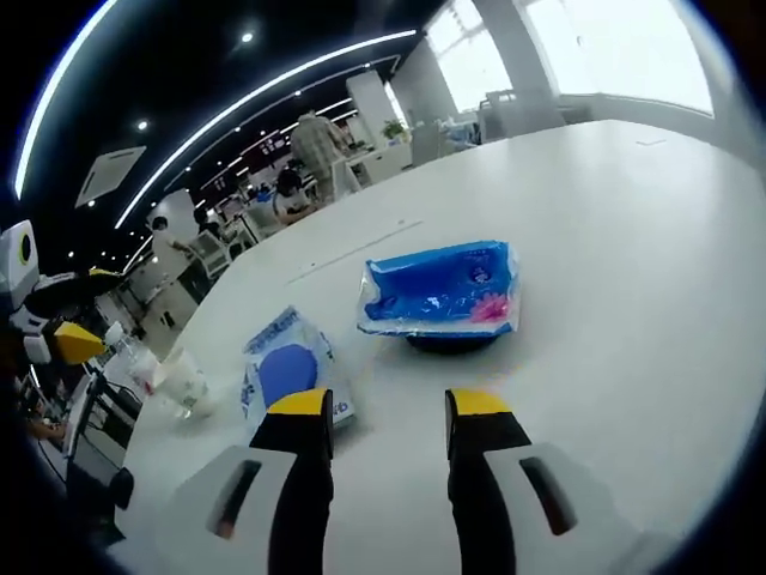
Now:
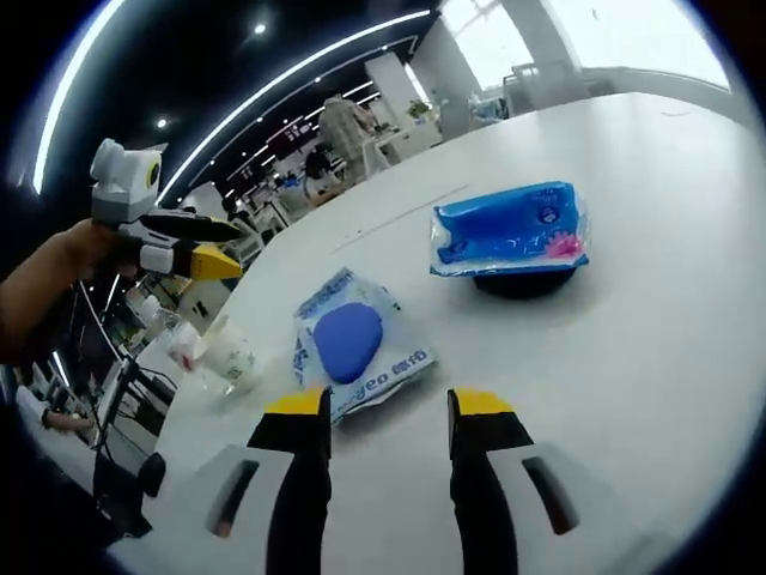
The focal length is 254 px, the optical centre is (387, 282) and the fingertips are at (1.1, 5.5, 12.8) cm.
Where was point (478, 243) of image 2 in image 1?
[406, 301]
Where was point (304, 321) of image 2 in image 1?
[252, 356]
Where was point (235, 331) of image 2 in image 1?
[190, 362]
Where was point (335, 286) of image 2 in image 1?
[281, 325]
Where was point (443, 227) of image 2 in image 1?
[373, 282]
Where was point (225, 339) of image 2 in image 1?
[181, 370]
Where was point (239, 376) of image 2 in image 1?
[195, 404]
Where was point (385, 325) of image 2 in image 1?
[320, 371]
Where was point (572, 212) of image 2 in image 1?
[505, 273]
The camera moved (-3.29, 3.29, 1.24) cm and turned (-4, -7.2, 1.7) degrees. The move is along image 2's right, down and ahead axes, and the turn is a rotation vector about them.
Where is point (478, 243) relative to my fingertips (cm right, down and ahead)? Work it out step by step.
Match in image 1: (406, 301)
Lens distortion: too large to triangulate
Estimated depth ≈ 20.7 cm
Right of the camera ≈ 7.8 cm
Down from the camera ≈ -3.4 cm
From the fingertips = (right, down, depth) - fingertips = (7.8, -3.4, 20.7) - (1.1, 5.5, 12.8) = (6.7, -8.9, 7.9) cm
Between the fingers? no
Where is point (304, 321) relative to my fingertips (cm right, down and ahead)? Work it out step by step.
Match in image 1: (252, 356)
Lens distortion: too large to triangulate
Estimated depth ≈ 31.3 cm
Right of the camera ≈ -10.7 cm
Down from the camera ≈ 5.0 cm
From the fingertips = (right, down, depth) - fingertips = (-10.7, 5.0, 31.3) - (1.1, 5.5, 12.8) = (-11.8, -0.5, 18.5) cm
Between the fingers? no
